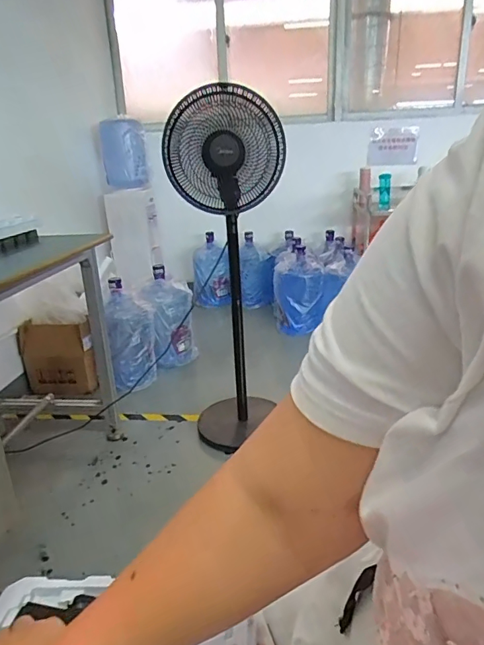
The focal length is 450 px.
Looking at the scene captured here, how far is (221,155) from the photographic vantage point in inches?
48.67

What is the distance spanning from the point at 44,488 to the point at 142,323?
2.479 feet

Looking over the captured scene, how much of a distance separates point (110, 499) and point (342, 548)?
1253 millimetres

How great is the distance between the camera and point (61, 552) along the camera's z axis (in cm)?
117.9

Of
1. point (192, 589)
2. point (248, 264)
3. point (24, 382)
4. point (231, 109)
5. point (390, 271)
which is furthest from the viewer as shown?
point (248, 264)

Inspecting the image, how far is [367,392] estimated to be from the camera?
212 mm

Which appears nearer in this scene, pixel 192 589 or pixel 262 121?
pixel 192 589

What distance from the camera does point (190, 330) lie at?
7.284 feet

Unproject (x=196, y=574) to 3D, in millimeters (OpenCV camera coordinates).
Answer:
(-28, 155, 277)

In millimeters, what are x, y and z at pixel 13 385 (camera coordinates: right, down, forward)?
(-929, 257, 1829)

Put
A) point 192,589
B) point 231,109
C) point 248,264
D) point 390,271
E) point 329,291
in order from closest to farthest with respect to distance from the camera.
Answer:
point 390,271 → point 192,589 → point 231,109 → point 329,291 → point 248,264

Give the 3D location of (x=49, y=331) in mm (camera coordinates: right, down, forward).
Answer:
(-847, 39, 1982)

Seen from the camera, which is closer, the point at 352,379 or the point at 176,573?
the point at 352,379

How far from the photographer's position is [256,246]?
2.885 m

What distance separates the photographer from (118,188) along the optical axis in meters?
2.640

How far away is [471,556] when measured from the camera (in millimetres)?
163

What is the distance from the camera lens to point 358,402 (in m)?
0.217

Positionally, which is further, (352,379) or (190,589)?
(190,589)

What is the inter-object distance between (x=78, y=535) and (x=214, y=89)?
1249 mm

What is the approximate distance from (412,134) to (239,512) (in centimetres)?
281.1

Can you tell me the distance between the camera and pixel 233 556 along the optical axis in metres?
0.269

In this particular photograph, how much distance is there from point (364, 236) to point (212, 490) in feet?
8.809

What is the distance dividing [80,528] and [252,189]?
107.8 centimetres
